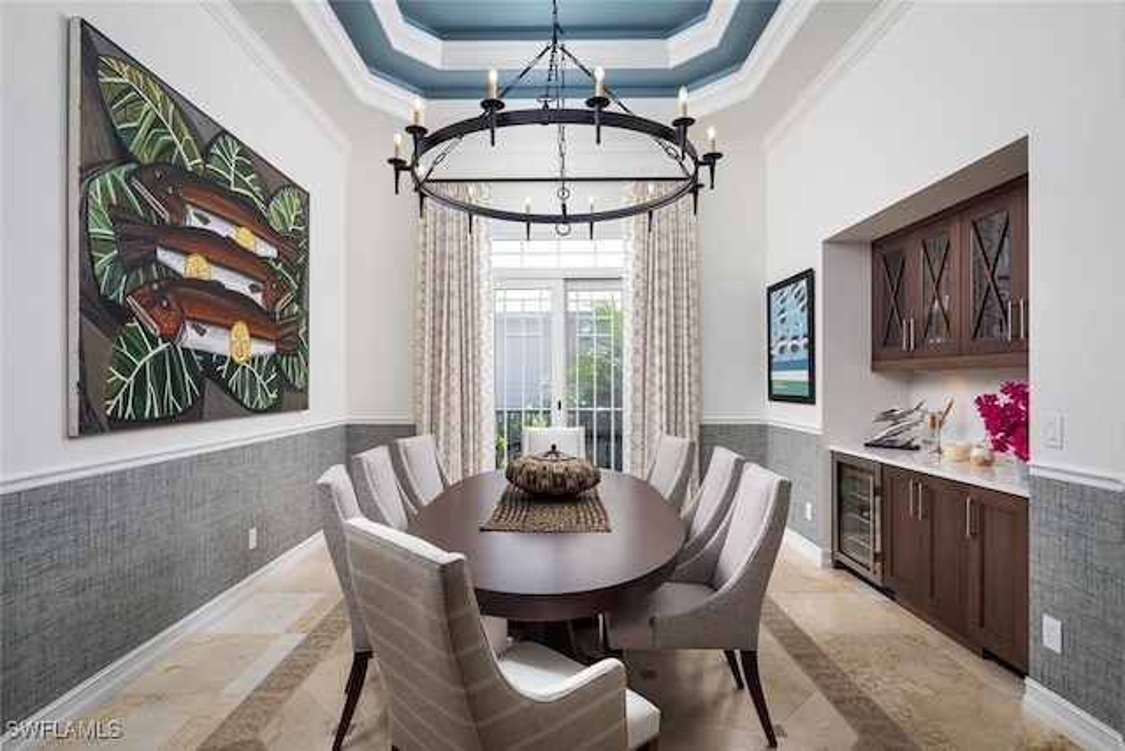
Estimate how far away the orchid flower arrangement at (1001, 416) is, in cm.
259.4
